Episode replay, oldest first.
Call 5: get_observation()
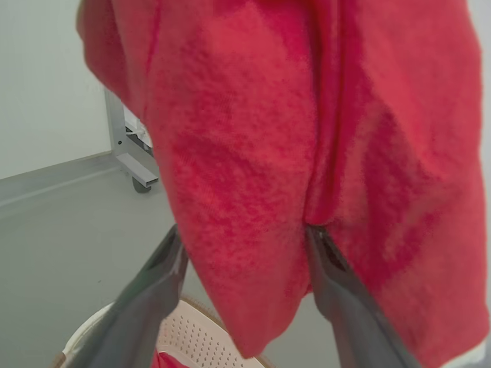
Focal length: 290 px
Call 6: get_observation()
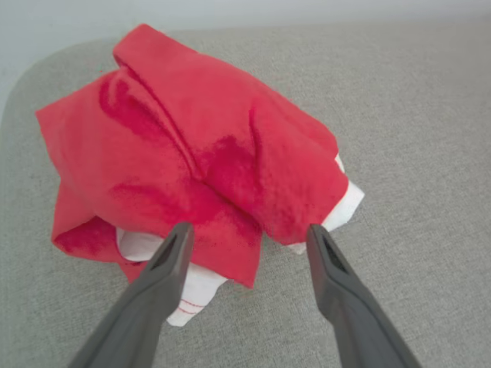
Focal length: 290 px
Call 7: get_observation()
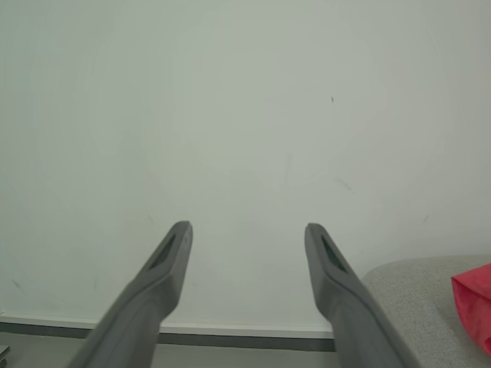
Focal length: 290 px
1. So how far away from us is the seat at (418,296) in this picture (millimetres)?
358 mm.
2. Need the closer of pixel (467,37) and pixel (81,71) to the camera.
Pixel (467,37).
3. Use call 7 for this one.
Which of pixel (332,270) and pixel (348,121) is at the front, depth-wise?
Pixel (332,270).
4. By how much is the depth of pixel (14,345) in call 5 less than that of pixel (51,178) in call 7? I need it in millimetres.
340 mm.
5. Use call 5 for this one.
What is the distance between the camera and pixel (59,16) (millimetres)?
534 mm.
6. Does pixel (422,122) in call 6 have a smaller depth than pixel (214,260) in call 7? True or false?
True.
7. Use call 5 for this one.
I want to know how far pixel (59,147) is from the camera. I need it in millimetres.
615 mm.
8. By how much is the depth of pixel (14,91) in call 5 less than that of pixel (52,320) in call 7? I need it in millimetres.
277 mm.
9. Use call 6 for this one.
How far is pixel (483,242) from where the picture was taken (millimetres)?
179 mm.
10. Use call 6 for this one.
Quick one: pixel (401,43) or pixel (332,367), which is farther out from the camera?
Pixel (401,43).
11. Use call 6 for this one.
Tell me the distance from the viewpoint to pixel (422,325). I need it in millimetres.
152 mm.
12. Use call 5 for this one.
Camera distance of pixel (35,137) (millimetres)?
578 mm.
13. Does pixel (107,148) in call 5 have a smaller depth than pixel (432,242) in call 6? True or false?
False.
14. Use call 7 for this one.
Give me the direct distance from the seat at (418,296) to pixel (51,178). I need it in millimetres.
780 mm.
